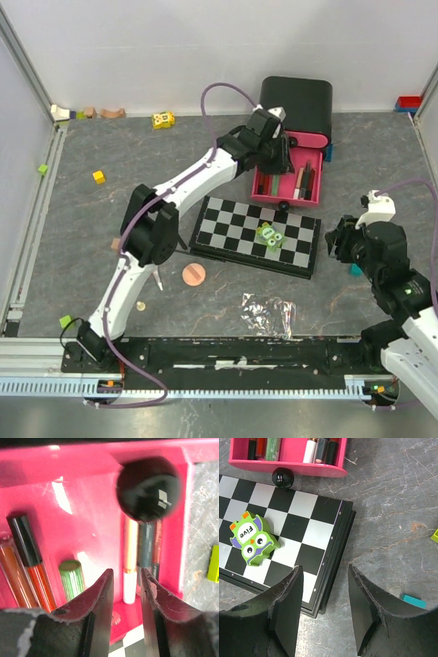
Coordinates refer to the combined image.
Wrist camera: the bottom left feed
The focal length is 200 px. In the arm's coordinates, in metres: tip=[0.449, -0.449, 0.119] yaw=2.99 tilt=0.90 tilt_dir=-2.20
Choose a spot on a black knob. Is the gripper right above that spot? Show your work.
Black knob: pixel (148, 488)
Where the gripper would land: (103, 563)
Error right in the picture ~ -0.024 m, ignoring height (the point only appears right of the landing spot because of the viewpoint)
Error up in the picture ~ 0.050 m
Picture right, in the arm's axes = (cos(yaw), sin(yaw)) = (cos(2.99), sin(2.99)) = (-0.989, 0.151)
Picture up, in the arm's axes = (-sin(yaw), cos(yaw)) = (-0.151, -0.989)
Move = error right * picture right + error up * picture up = -0.024 * (-0.989, 0.151) + 0.050 * (-0.151, -0.989) = (0.016, -0.053) m
Goal = tip + move = (0.449, -0.449) + (0.016, -0.053) = (0.465, -0.502) m
Length of the move = sqrt(0.016**2 + (-0.053)**2) = 0.055 m
Lined up (within 0.02 m)? 0.055 >= 0.02, so no
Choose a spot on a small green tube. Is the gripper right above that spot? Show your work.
Small green tube: pixel (71, 578)
Where the gripper would land: (103, 563)
Error right in the picture ~ -0.033 m
Error up in the picture ~ -0.007 m
Picture right, in the arm's axes = (cos(yaw), sin(yaw)) = (cos(2.99), sin(2.99)) = (-0.989, 0.151)
Picture up, in the arm's axes = (-sin(yaw), cos(yaw)) = (-0.151, -0.989)
Move = error right * picture right + error up * picture up = -0.033 * (-0.989, 0.151) + (-0.007) * (-0.151, -0.989) = (0.034, 0.002) m
Goal = tip + move = (0.449, -0.449) + (0.034, 0.002) = (0.483, -0.447) m
Length of the move = sqrt(0.034**2 + 0.002**2) = 0.034 m
Lined up (within 0.02 m)? 0.034 >= 0.02, so no
